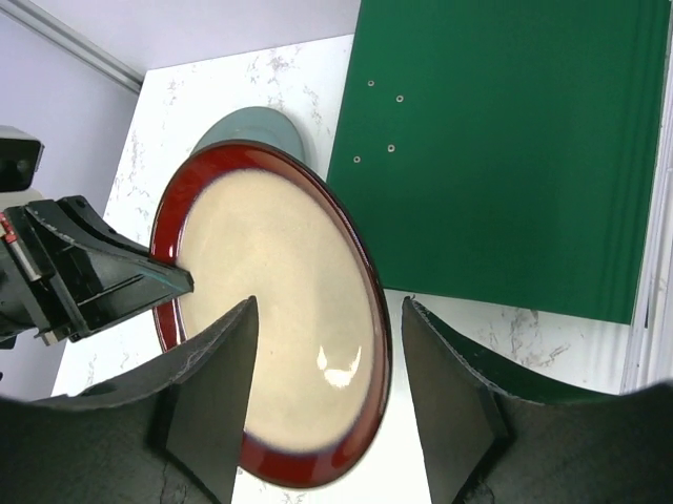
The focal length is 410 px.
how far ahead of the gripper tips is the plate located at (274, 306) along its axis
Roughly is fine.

2in.

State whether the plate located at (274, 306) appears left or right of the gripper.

It's left for the plate located at (274, 306).

